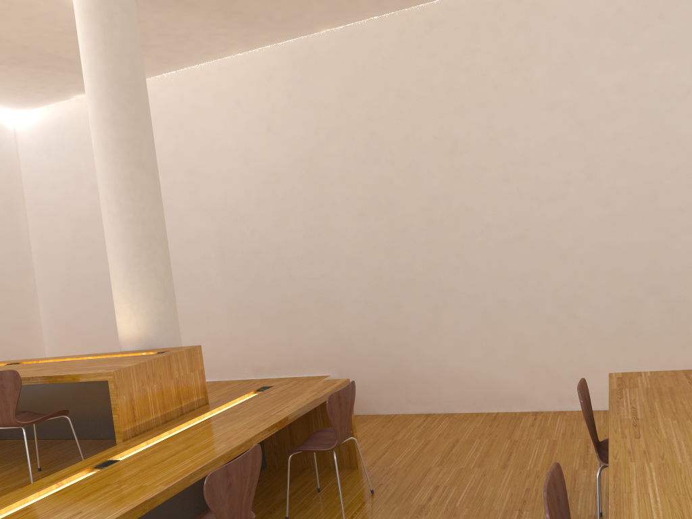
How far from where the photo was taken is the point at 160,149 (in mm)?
6175

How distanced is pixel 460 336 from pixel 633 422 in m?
2.62

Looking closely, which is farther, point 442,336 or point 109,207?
point 442,336

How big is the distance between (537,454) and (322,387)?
1.45 meters

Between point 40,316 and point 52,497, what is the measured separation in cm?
513

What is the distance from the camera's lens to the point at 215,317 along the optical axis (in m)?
6.01

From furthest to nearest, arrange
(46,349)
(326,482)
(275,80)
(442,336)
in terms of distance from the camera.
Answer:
(46,349) → (275,80) → (442,336) → (326,482)

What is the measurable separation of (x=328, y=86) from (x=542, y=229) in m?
2.26

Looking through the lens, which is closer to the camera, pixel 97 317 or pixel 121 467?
pixel 121 467

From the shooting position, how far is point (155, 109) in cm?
617

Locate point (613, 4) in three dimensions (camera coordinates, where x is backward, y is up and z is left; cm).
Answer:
(-442, 188, -198)

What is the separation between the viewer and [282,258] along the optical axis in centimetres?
566

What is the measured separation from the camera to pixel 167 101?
6.11m

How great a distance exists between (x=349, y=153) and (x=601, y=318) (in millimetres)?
2491

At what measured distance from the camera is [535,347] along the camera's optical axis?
15.7 ft

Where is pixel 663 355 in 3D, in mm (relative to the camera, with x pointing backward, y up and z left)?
(-4417, -705, -2338)

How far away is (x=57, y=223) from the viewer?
6.82m

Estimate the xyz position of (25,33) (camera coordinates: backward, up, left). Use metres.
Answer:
(-4.84, 1.83, 2.59)

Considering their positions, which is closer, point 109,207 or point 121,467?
point 121,467

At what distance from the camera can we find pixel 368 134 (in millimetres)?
5250

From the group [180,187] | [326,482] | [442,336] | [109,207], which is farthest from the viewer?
[180,187]

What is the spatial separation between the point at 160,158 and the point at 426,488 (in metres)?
4.29

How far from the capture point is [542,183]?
469 cm
